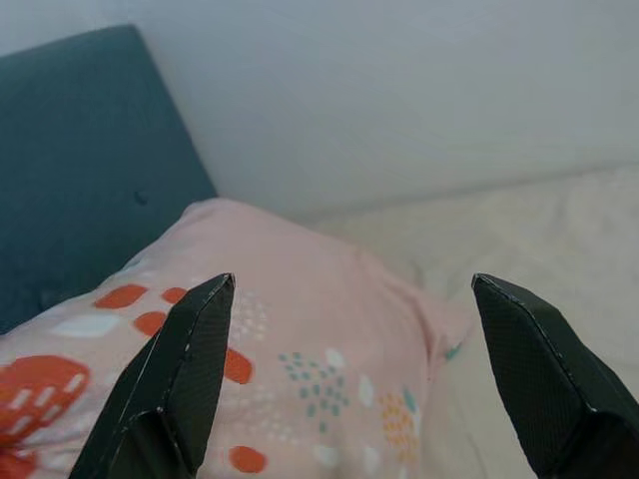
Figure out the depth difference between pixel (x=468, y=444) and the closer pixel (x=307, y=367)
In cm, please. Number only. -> 9.2
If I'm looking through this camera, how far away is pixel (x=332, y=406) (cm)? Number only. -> 29.3
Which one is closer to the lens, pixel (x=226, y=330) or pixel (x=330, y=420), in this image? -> pixel (x=226, y=330)
